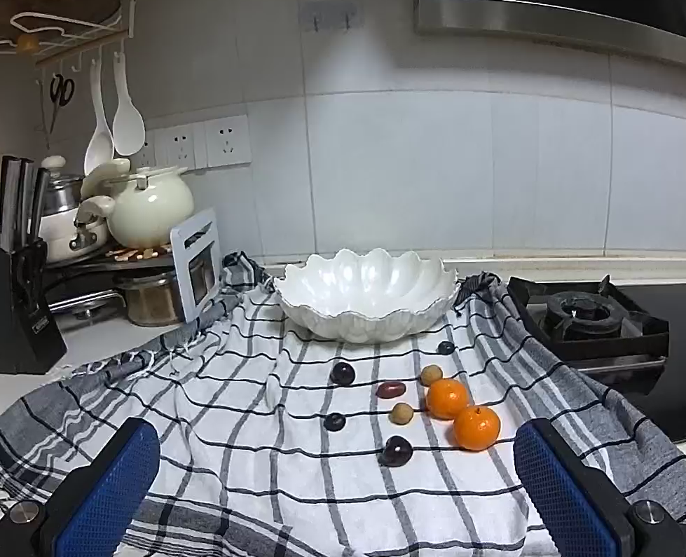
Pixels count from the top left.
In this image, the depth of the empty white scalloped bowl at (367, 293) is roughly 0.744m.
As far as I can tell, the checked cloth at (229, 452) is 0.396m from the camera.
Of the point at (82, 14) and the point at (509, 139), the shallower in depth is the point at (82, 14).
Measured in 3D, the distance from the checked cloth at (229, 452) to the point at (82, 14) is 0.661m.
distance from the empty white scalloped bowl at (367, 293) to the point at (283, 392) is roughly 0.294m
Comparing the point at (283, 392) and the point at (504, 101), the more distant object is the point at (504, 101).
Between the point at (504, 101) and the point at (523, 228), the distance is 0.243m.
